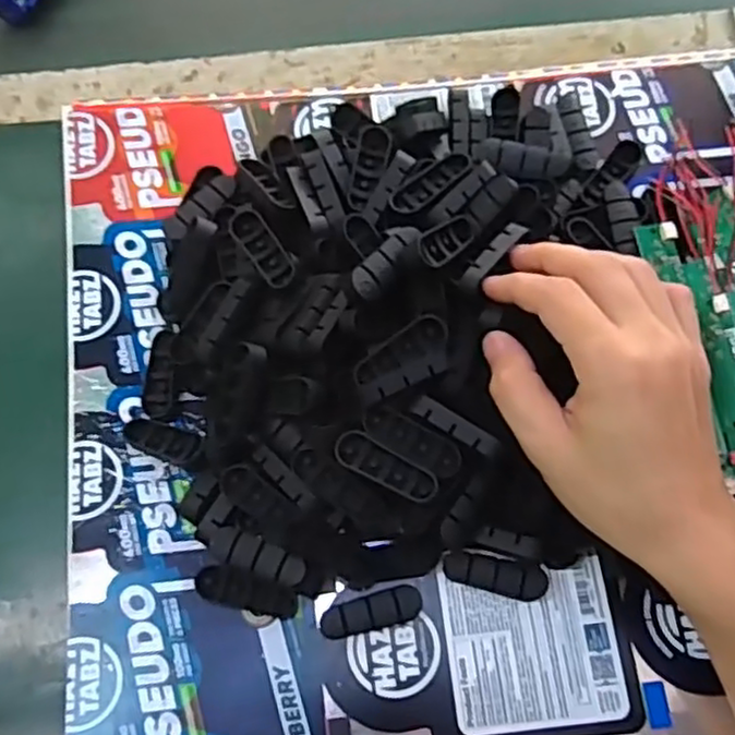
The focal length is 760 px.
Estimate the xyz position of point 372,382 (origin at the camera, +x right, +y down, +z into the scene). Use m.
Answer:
(0.002, 0.007, 0.342)

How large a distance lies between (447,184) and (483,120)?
0.223 feet

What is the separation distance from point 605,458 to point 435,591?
4.31 inches

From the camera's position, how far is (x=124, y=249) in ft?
1.37

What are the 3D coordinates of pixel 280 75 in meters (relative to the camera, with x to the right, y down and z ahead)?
(-0.054, -0.180, 0.477)

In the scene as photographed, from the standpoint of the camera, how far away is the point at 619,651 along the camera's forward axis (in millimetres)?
350

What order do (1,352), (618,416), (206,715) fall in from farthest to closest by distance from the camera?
1. (1,352)
2. (206,715)
3. (618,416)

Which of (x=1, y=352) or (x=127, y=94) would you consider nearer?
(x=1, y=352)

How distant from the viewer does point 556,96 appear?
460 millimetres

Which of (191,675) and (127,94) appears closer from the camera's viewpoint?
(191,675)

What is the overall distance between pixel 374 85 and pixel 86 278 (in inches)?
8.02

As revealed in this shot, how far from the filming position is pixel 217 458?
349 mm

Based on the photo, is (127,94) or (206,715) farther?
(127,94)

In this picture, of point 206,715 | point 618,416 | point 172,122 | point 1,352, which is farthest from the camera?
point 172,122

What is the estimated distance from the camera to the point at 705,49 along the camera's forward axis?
1.603 ft

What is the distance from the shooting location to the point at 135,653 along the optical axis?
342 millimetres

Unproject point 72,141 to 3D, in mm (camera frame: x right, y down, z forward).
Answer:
(-168, -128, 434)

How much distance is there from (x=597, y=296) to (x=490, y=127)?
15.0cm

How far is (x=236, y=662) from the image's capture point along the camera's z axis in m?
0.34

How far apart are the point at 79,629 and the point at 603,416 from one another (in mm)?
256

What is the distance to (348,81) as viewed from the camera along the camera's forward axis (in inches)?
18.68

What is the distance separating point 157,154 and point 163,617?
25.6 centimetres

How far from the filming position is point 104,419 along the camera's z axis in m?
0.39
